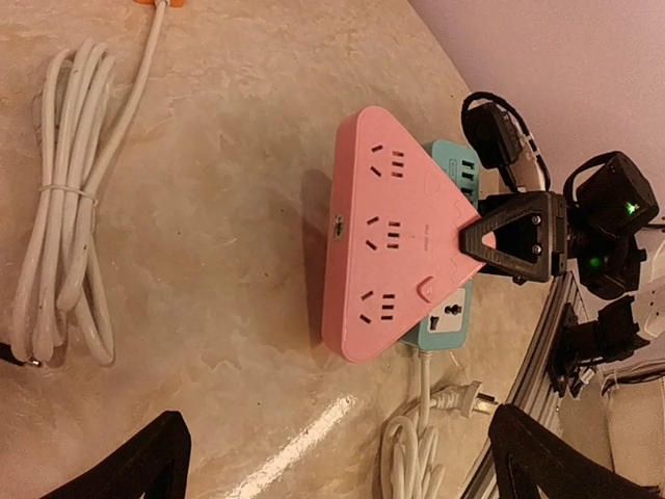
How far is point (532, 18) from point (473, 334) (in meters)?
0.602

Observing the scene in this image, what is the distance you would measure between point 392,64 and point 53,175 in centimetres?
42.2

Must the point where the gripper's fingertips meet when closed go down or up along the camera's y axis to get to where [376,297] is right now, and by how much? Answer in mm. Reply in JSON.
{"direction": "up", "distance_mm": 24}

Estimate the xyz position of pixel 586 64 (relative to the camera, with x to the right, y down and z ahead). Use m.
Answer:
(0.462, -0.338, 0.499)

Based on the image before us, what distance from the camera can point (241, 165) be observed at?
0.244 meters

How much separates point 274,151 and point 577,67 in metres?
0.609

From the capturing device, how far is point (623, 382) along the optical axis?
24.68 inches

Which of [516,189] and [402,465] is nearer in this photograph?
[402,465]

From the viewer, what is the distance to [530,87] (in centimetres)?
58.8

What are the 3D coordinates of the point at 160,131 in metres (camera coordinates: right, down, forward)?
(-0.112, -0.077, 0.212)

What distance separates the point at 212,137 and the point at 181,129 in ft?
0.076

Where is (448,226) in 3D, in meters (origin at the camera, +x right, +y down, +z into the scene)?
(0.072, -0.015, 0.222)

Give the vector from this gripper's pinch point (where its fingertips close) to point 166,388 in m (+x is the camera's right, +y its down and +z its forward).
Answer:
(-0.089, 0.022, 0.077)

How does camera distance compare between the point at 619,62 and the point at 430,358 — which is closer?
the point at 430,358

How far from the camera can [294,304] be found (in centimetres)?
23.8

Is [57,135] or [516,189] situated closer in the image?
[57,135]

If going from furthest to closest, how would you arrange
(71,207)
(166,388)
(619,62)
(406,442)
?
(619,62) > (406,442) > (166,388) > (71,207)

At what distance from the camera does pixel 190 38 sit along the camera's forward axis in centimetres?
24.8

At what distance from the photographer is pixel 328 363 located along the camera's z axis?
23.9 cm

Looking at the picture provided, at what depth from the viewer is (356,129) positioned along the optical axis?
199 millimetres

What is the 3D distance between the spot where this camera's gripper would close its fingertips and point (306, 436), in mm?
135

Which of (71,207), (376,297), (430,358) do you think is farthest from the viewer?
(430,358)

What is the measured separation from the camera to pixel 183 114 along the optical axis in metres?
0.227

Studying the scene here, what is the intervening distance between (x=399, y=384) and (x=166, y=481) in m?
0.220

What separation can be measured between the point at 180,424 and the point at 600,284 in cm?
38.1

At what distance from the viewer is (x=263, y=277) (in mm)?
230

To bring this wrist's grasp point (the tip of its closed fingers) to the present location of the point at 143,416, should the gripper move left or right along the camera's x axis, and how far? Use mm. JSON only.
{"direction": "left", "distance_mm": 99}
